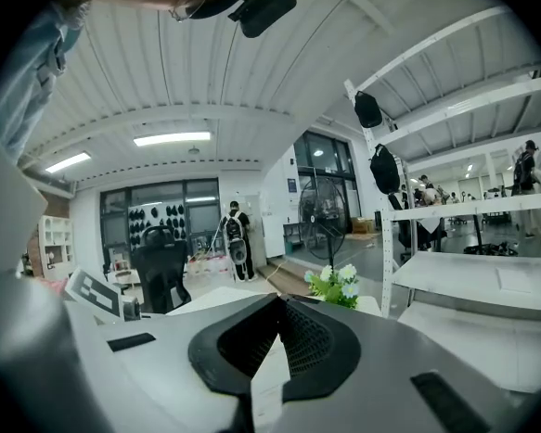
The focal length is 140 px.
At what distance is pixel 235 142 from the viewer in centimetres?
272.4

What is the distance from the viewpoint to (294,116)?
2.087 m

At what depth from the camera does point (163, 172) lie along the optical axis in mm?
2984

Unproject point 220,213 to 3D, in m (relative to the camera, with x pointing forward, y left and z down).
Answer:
(3.612, 1.318, -0.079)

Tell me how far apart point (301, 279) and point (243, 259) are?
42.34 inches

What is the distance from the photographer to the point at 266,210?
138.08 inches

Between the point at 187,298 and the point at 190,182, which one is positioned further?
the point at 190,182

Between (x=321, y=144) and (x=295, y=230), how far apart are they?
390.0cm

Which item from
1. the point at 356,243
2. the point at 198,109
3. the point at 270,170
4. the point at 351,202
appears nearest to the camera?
the point at 198,109

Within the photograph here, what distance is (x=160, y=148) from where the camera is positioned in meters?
2.343

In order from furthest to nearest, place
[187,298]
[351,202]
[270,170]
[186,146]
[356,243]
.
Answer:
1. [351,202]
2. [270,170]
3. [356,243]
4. [186,146]
5. [187,298]

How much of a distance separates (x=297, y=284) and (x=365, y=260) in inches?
49.96

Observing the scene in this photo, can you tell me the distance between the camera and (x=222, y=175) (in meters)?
3.492

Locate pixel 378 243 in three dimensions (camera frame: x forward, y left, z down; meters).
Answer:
(2.936, -2.704, 0.655)

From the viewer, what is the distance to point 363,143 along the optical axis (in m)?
5.840

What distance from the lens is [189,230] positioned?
333.5 centimetres

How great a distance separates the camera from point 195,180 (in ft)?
11.504

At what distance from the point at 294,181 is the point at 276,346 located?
4236 mm

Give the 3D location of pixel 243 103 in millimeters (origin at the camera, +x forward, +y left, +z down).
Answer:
(1754, 411, -1657)

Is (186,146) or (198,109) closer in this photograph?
(198,109)

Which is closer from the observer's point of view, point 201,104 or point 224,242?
point 201,104

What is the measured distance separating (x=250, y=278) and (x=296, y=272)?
908 millimetres

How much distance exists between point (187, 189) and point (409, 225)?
4.488 metres
